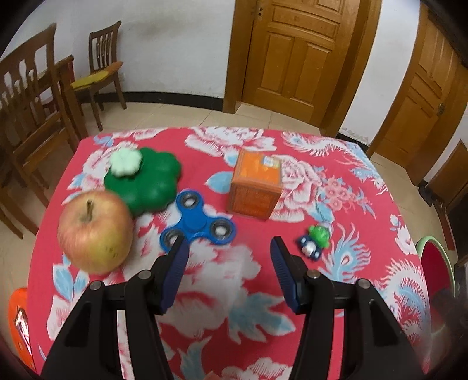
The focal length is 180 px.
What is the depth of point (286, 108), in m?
1.455
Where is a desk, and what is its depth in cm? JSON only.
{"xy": [366, 228], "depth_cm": 18.6}
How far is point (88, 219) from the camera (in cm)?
10.1
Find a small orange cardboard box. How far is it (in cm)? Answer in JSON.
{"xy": [256, 187], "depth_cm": 14.8}
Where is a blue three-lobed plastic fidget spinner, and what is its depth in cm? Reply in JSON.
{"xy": [198, 221], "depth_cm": 16.4}
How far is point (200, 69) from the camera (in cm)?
115.4
